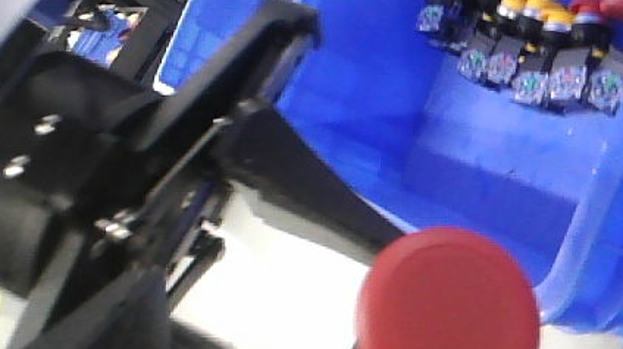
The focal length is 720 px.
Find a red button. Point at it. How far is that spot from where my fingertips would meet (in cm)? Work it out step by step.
Where the fingertips would meet: pixel (403, 314), depth: about 11.7 cm
Red button: pixel (445, 308), depth: about 14.4 cm
Ahead = object depth - fingertip depth = 14.4 - 11.7 = 2.7 cm
Right of the fingertips: about 0.9 cm
Down from the fingertips: about 0.6 cm
Total distance = sqrt(ahead^2 + right^2 + down^2) = sqrt(2.7^2 + 0.9^2 + 0.6^2) = 2.9 cm
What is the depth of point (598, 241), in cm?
25.9
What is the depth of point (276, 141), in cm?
19.7
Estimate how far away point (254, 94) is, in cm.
22.2
